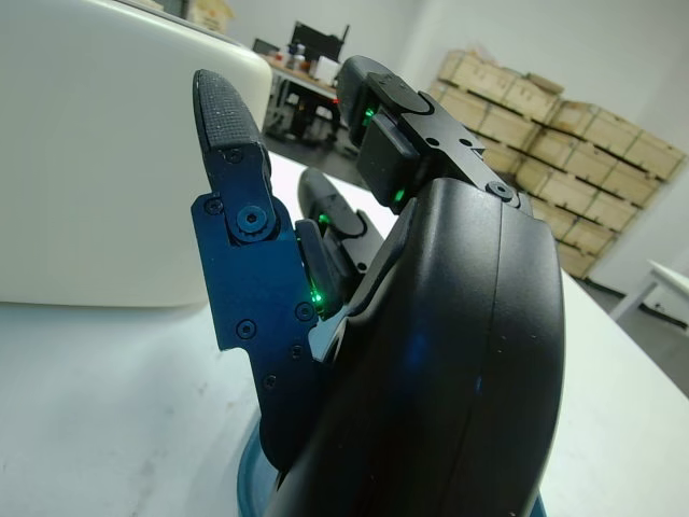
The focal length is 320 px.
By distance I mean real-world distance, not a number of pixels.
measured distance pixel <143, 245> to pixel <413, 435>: 17.8 centimetres
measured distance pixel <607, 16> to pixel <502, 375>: 410.1 centimetres
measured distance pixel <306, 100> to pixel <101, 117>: 422.5 centimetres
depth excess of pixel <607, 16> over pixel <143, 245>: 251.6 centimetres
